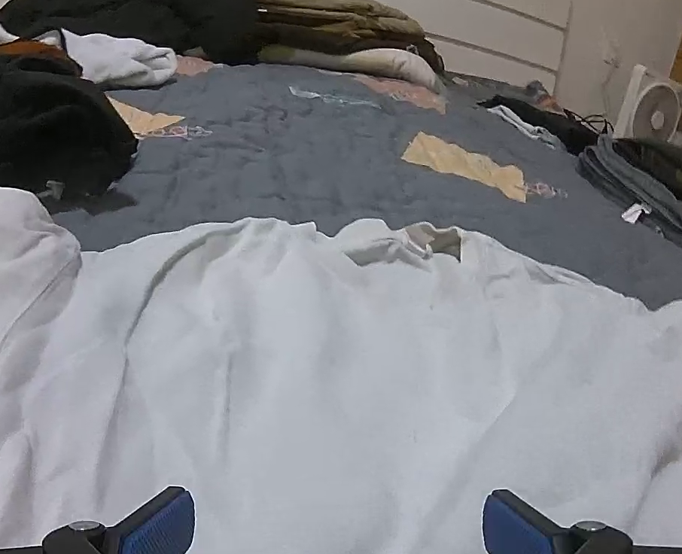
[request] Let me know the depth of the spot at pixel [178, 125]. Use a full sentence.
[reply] In this image, the depth of the spot at pixel [178, 125] is roughly 0.719 m.
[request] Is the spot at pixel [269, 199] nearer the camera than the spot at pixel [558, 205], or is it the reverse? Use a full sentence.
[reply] In this photo, of the spot at pixel [269, 199] and the spot at pixel [558, 205], the one closer to the camera is the spot at pixel [269, 199].
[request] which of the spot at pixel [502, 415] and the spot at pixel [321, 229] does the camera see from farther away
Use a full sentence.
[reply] Measured from the camera, the farther of the spot at pixel [502, 415] and the spot at pixel [321, 229] is the spot at pixel [321, 229].
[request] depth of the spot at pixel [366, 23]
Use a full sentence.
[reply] The estimated depth of the spot at pixel [366, 23] from the camera is 1.393 m.
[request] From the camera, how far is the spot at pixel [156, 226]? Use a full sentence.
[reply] The scene depth at the spot at pixel [156, 226] is 0.435 m.
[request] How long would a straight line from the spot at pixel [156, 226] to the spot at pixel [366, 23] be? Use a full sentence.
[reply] The distance from the spot at pixel [156, 226] to the spot at pixel [366, 23] is 1.171 m.
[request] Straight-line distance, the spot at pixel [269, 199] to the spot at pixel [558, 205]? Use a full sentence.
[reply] The real-world distance between the spot at pixel [269, 199] and the spot at pixel [558, 205] is approximately 0.446 m.
